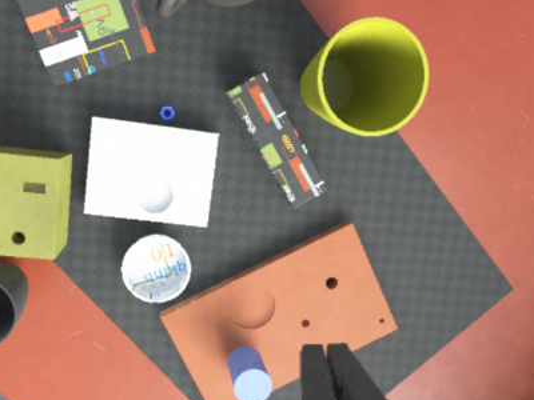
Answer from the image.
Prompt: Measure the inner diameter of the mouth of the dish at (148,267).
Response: 5.0 cm

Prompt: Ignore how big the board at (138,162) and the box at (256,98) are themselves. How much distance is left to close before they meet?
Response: 2.1 cm

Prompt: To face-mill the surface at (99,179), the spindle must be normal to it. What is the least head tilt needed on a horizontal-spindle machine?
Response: 90 degrees

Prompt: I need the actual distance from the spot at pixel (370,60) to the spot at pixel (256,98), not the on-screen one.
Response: 8.7 cm

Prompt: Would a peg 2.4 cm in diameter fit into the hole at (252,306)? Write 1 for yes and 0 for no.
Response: 1

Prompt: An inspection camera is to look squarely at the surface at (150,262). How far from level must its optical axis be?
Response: 90 degrees

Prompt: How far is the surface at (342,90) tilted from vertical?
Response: 90 degrees

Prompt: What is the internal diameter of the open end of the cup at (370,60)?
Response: 6.6 cm

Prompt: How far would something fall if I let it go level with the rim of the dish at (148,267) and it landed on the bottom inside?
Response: 1.6 cm

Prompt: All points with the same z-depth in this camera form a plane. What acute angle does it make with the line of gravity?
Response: 78 degrees

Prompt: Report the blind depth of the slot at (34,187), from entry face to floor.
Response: 0.5 cm

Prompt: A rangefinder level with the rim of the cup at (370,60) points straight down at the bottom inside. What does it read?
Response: 10.5 cm

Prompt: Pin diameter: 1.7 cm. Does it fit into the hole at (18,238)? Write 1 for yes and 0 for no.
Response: 0

